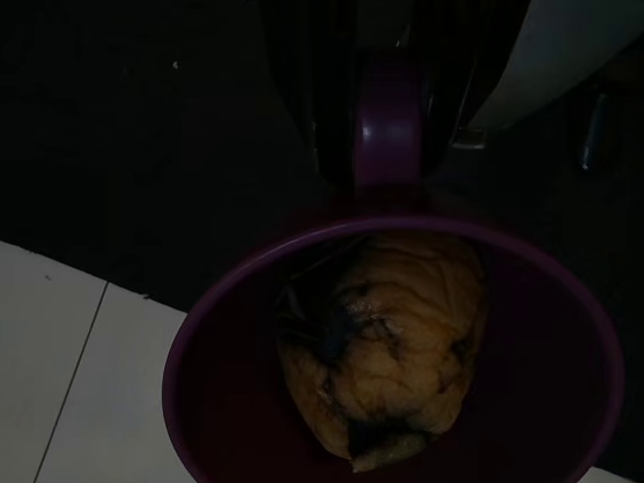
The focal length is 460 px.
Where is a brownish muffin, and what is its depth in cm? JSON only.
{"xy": [379, 369], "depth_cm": 10.2}
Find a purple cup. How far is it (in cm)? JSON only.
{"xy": [533, 426], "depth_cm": 11.8}
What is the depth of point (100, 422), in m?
0.480
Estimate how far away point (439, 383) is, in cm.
10.2
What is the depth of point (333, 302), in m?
0.107
